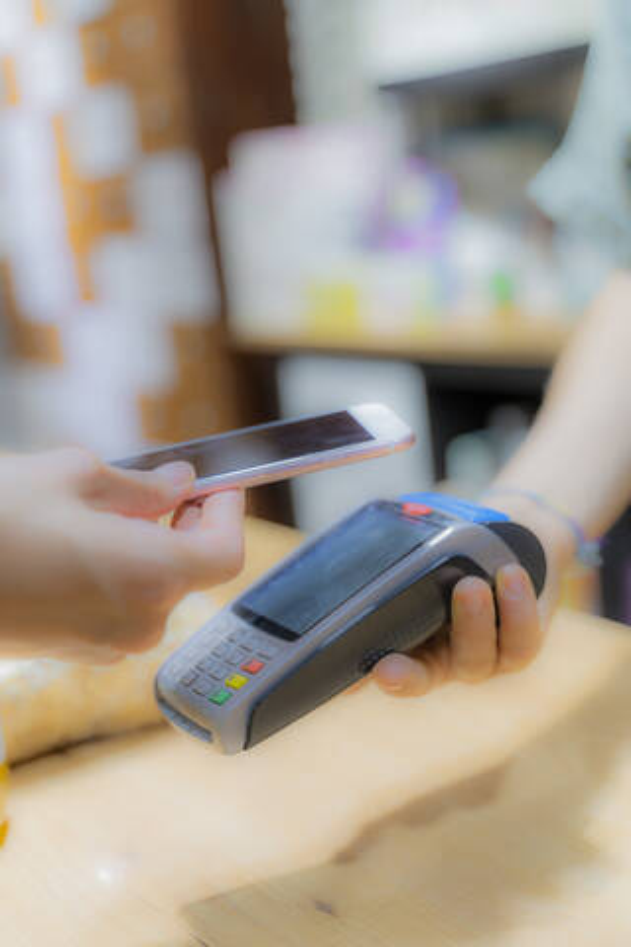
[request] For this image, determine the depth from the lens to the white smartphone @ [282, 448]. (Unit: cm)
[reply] 62.3
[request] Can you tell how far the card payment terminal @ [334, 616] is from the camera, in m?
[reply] 0.621
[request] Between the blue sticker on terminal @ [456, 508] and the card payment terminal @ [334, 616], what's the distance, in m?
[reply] 0.083
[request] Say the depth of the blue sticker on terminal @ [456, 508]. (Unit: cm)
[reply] 67.0
